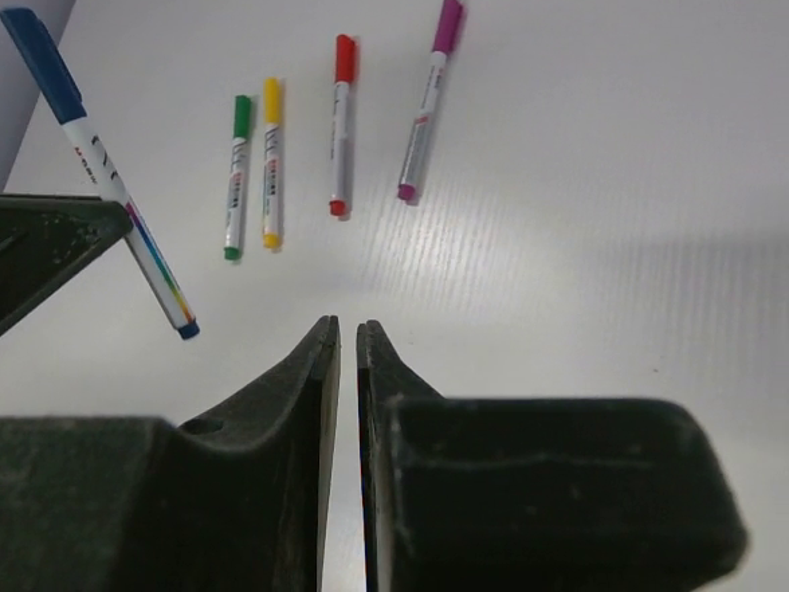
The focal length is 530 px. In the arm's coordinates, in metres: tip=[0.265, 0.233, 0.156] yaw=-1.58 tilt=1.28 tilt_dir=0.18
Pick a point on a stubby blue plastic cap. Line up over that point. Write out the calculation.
Stubby blue plastic cap: at (188, 330)
Where the gripper would land: (512, 382)
Offset right in the image ≈ -0.108 m
Offset up in the image ≈ 0.016 m
Image right, in the arm's axes = (cos(yaw), sin(yaw)) = (cos(-1.58), sin(-1.58)) = (-0.009, -1.000)
Image up, in the arm's axes = (-sin(yaw), cos(yaw)) = (1.000, -0.009)
Move = offset right · image right + offset up · image up = -0.108 · (-0.009, -1.000) + 0.016 · (1.000, -0.009) = (0.017, 0.108) m
New position = tip + move = (0.265, 0.233) + (0.017, 0.108) = (0.282, 0.341) m
Length of the move = √(0.017² + 0.108²) = 0.109 m
Lined up to begin with (within 0.02 m)? 0.109 ≥ 0.02, so no
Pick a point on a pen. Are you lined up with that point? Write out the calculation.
Pen: at (30, 35)
Where the gripper would land: (512, 382)
Offset right in the image ≈ -0.107 m
Offset up in the image ≈ 0.108 m
Image right, in the arm's axes = (cos(yaw), sin(yaw)) = (cos(-1.58), sin(-1.58)) = (-0.009, -1.000)
Image up, in the arm's axes = (-sin(yaw), cos(yaw)) = (1.000, -0.009)
Move = offset right · image right + offset up · image up = -0.107 · (-0.009, -1.000) + 0.108 · (1.000, -0.009) = (0.109, 0.106) m
New position = tip + move = (0.265, 0.233) + (0.109, 0.106) = (0.374, 0.339) m
Length of the move = √(0.109² + 0.106²) = 0.152 m
Lined up (within 0.02 m)? 0.152 ≥ 0.02, so no
